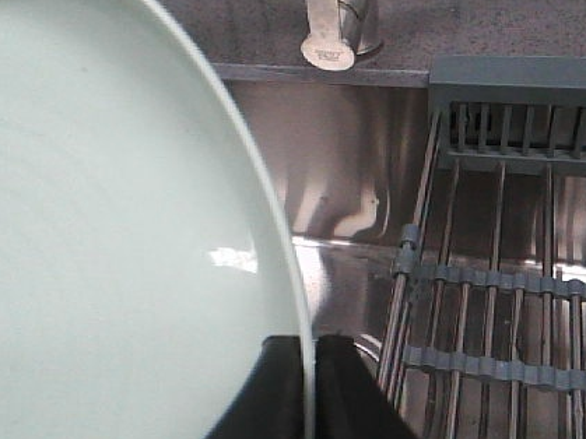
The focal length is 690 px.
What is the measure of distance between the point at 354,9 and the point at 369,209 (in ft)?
0.654

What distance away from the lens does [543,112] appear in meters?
0.531

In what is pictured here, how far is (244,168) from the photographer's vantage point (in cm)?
15.4

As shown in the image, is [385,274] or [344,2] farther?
[385,274]

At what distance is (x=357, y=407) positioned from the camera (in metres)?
0.092

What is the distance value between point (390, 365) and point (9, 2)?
280 millimetres

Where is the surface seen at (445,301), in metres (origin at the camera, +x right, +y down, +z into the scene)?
(0.107, 0.058, 0.493)

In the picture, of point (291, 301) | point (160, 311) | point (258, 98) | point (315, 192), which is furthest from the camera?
point (315, 192)

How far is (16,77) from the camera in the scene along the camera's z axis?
176 millimetres

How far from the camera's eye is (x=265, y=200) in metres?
0.147

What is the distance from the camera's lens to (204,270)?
163 millimetres

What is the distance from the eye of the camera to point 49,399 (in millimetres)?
169

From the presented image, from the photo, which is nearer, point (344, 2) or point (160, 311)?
point (160, 311)

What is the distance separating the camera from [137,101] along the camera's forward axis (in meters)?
0.167

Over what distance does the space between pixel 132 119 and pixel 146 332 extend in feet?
0.166

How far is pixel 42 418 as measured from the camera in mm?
169

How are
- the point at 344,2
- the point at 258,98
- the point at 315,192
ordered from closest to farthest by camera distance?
the point at 344,2, the point at 258,98, the point at 315,192

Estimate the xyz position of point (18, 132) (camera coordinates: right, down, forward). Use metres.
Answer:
(-0.068, -0.022, 0.175)

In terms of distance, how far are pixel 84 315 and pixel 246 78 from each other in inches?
17.79

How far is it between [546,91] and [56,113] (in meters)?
0.422

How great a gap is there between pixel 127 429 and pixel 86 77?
0.276ft

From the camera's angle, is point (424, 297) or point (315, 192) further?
point (315, 192)

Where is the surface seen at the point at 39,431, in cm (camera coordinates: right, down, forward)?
(-6.0, 5.0, 16.9)
